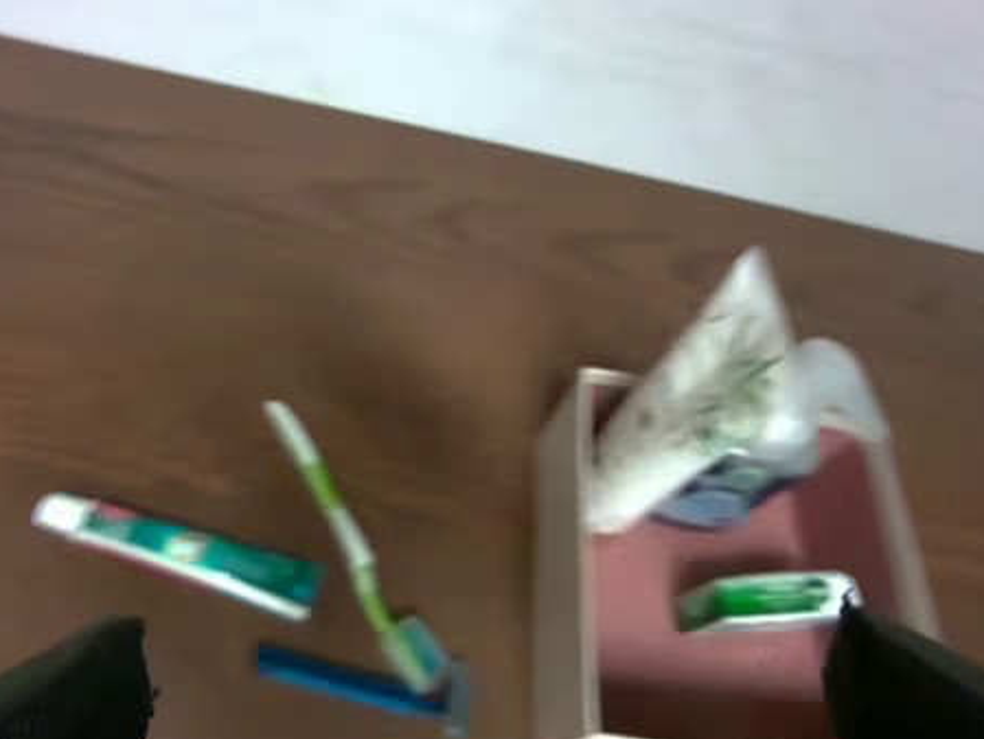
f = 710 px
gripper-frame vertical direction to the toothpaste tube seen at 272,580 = down
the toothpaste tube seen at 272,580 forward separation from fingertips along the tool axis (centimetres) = 22.9
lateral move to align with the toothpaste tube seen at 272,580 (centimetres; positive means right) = -10.8
